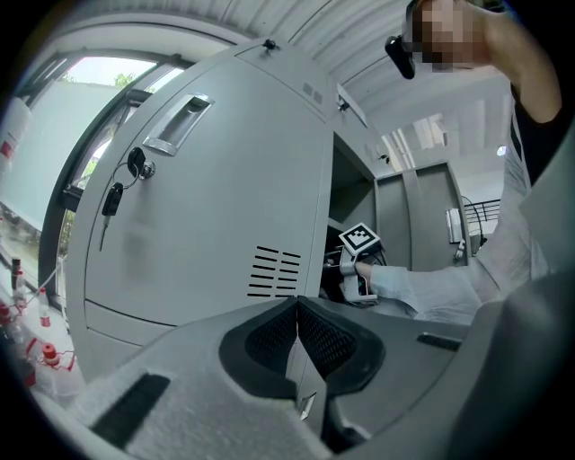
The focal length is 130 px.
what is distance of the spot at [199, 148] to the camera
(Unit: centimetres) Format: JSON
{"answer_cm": 11.9}
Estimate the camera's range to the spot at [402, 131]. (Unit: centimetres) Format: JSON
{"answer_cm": 271.3}
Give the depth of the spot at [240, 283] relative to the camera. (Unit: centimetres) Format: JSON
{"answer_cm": 13.4}
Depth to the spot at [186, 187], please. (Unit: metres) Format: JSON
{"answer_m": 0.111}
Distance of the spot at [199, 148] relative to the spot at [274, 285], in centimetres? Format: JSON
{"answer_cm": 18.0}
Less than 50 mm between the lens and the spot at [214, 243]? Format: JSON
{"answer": false}
